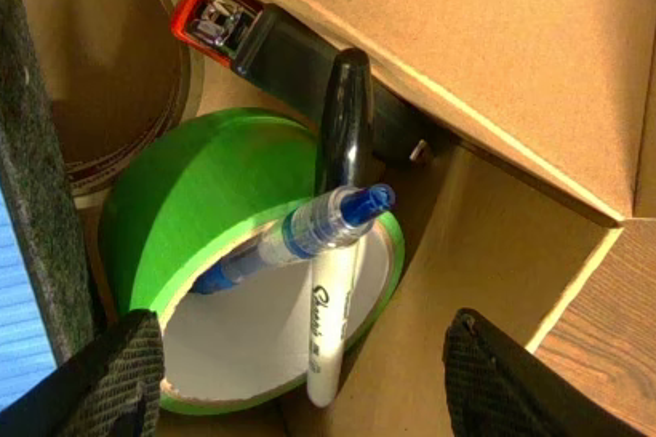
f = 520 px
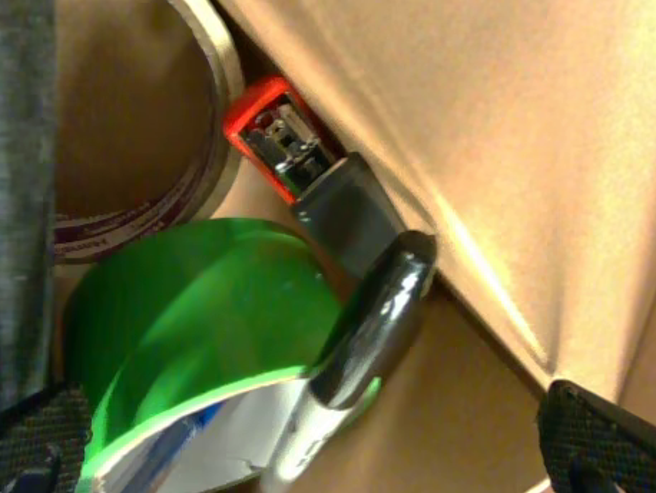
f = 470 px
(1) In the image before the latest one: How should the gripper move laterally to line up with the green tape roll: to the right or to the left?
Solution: Left
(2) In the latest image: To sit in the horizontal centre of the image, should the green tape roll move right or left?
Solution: Right
